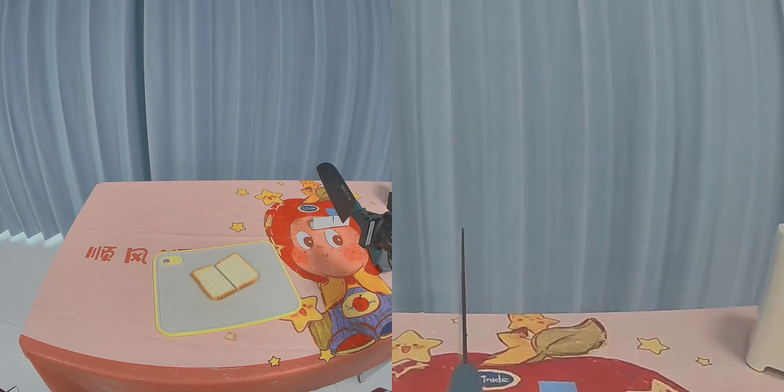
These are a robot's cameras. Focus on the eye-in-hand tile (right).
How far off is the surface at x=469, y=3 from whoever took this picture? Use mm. 823 mm from the camera.
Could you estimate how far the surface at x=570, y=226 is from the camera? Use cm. About 94.7 cm.
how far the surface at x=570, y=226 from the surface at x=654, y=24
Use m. That's roughly 0.642 m.
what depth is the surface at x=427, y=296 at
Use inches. About 34.4 in.
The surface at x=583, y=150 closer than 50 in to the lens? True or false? True
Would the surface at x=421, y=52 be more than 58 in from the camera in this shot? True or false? False
